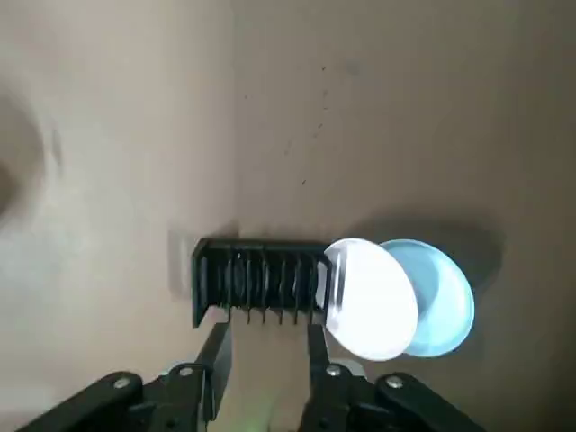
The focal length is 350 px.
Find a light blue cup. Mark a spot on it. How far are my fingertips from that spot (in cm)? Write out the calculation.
Where the fingertips would meet: at (270, 339), depth: about 15.6 cm
Light blue cup: at (443, 290), depth: about 52.0 cm
Forward = object depth - fingertip depth = 52.0 - 15.6 = 36.4 cm
Right of the fingertips: about 24.0 cm
Down from the fingertips: about 5.5 cm
Total distance = sqrt(forward^2 + right^2 + down^2) = sqrt(36.4^2 + 24.0^2 + 5.5^2) = 43.9 cm
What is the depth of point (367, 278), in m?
0.540
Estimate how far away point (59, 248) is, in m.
0.569
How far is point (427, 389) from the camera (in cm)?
10.0
